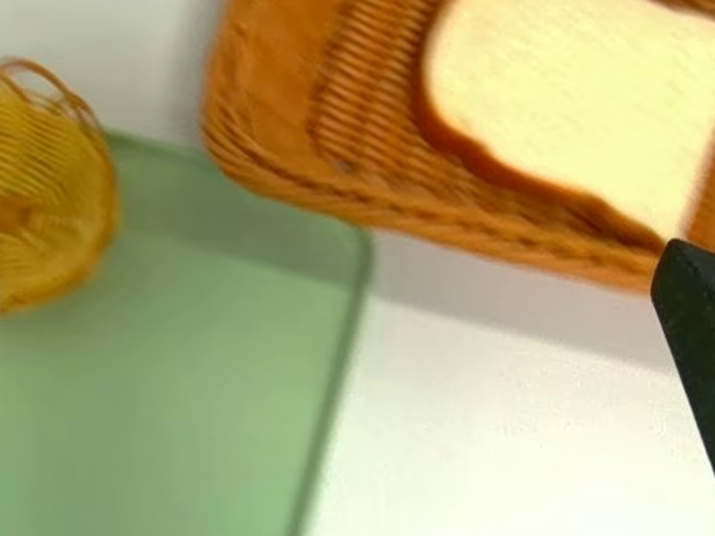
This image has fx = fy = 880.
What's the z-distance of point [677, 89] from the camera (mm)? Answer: Roughly 409 mm.
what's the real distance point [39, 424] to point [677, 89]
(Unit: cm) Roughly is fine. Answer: Looks like 32 cm.
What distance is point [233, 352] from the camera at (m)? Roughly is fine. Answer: Around 0.39 m.
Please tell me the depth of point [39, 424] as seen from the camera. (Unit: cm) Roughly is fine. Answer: It's roughly 38 cm from the lens.
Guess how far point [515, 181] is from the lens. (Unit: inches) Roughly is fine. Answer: Roughly 15 in from the viewpoint.
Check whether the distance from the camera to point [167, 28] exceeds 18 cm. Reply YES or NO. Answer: YES
